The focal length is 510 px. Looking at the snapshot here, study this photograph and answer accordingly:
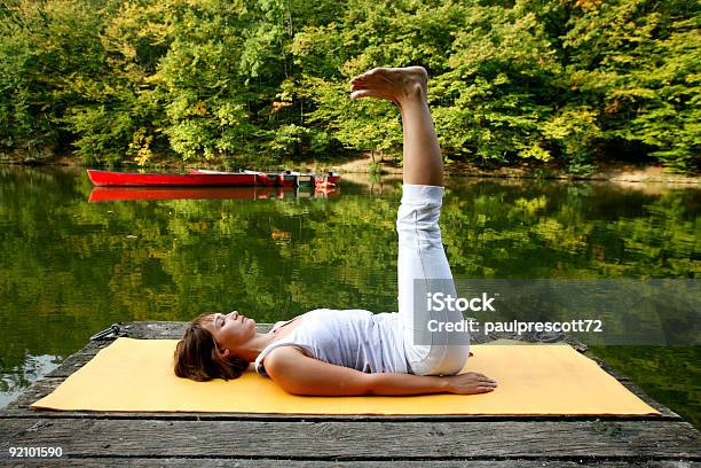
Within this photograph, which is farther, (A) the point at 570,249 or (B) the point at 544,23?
(B) the point at 544,23

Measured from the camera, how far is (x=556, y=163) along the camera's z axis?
62.1 feet

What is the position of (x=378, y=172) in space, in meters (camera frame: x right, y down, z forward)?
(1.09, -2.38, 19.67)

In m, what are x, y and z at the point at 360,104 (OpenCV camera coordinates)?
(0.37, -4.94, 19.44)

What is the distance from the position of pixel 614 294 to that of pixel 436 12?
16.4 metres

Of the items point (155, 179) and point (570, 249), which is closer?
point (570, 249)

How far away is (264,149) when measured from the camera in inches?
814

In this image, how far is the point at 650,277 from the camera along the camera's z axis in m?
4.98

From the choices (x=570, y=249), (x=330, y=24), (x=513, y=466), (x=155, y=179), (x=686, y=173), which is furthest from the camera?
(x=330, y=24)

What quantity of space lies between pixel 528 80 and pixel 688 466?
63.2 ft

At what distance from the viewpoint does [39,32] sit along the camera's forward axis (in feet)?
67.6

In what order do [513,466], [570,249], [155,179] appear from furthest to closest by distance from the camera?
[155,179] > [570,249] > [513,466]

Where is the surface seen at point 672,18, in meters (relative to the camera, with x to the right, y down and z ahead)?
(11.10, -7.39, 17.45)

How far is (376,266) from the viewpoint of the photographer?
5.28 m

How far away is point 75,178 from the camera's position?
1514 centimetres

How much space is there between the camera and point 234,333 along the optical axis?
81.6 inches

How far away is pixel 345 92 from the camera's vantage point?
19.3m

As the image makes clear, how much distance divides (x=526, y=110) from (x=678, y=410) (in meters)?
17.3

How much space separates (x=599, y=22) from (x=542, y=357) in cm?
1842

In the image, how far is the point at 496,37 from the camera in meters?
17.6

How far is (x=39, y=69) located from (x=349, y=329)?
23.7m

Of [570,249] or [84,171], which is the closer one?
[570,249]

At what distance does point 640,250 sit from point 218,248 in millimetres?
5086
